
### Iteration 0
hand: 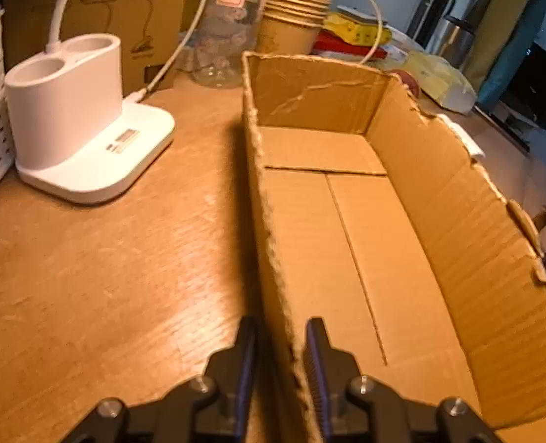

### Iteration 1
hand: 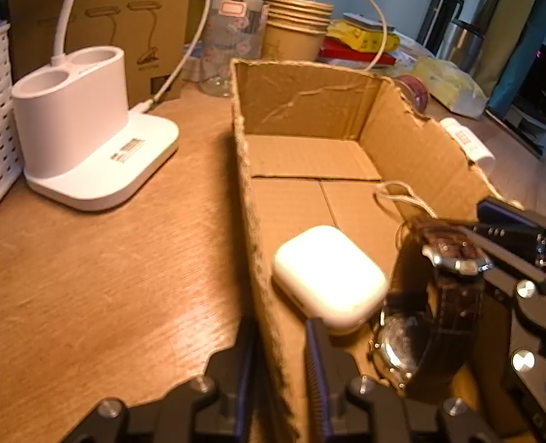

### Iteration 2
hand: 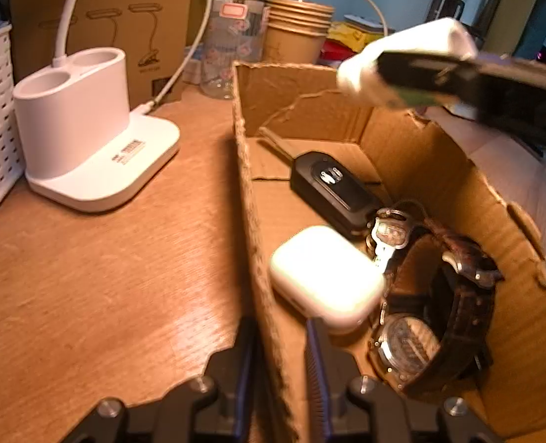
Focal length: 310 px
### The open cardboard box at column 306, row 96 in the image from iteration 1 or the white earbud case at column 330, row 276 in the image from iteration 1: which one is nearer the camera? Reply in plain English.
Going with the white earbud case.

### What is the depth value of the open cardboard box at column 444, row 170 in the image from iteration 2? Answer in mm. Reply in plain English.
165 mm.

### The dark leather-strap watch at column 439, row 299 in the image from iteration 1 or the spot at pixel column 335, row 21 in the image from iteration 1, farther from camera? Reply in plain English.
The spot at pixel column 335, row 21 in the image from iteration 1, it's more distant.

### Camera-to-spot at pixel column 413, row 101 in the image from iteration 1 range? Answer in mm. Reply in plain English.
Roughly 289 mm from the viewpoint.

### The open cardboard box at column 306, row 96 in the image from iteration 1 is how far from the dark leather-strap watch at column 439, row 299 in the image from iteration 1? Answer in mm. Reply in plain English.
~184 mm

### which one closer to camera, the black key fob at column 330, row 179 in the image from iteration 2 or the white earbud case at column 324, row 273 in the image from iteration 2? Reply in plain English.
The white earbud case sits closer.

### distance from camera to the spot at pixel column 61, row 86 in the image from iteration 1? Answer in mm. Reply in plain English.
It's about 131 mm away.

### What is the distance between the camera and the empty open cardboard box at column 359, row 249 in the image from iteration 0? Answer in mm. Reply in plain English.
I'd estimate 173 mm.

